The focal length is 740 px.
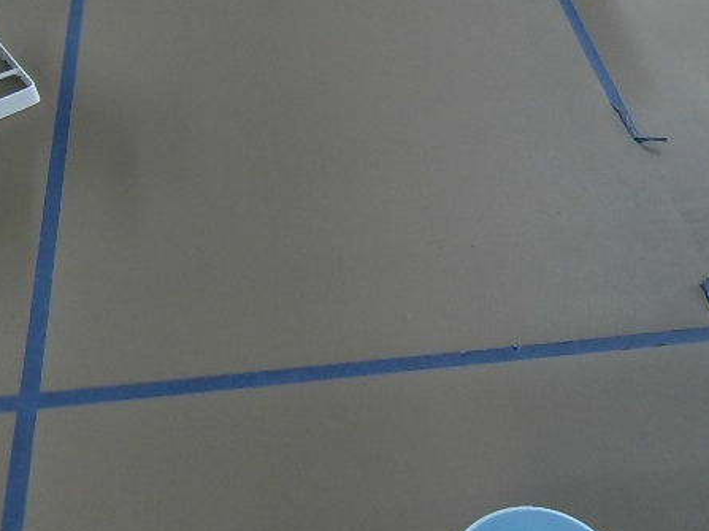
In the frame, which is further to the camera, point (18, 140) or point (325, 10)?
point (325, 10)

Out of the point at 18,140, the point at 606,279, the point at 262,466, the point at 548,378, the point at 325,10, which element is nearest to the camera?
the point at 262,466

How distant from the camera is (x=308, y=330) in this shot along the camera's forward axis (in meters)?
0.426

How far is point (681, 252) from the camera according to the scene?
47.4cm

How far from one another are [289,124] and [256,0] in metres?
0.146

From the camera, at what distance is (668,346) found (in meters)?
0.428

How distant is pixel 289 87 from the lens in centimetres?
55.3

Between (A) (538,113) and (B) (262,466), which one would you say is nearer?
(B) (262,466)

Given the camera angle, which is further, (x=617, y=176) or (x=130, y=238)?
(x=617, y=176)

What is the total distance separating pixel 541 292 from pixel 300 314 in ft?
0.486

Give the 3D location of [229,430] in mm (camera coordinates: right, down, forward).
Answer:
(-66, 86, 386)

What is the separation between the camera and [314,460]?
377mm

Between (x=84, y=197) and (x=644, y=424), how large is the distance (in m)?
0.365

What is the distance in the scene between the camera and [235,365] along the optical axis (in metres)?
0.410

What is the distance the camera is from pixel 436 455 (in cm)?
38.0

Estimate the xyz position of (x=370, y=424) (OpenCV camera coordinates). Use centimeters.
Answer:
(0.8, 8.5, 39.0)

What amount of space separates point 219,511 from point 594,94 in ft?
1.349

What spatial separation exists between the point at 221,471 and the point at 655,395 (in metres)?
0.243

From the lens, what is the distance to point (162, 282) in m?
0.442

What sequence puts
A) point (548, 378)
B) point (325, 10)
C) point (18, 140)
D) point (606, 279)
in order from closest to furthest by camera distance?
point (548, 378) < point (606, 279) < point (18, 140) < point (325, 10)

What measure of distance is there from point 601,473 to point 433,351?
11.3 centimetres

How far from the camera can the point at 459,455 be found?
1.249 feet

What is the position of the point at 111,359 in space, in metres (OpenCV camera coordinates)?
(-0.132, 0.051, 0.409)
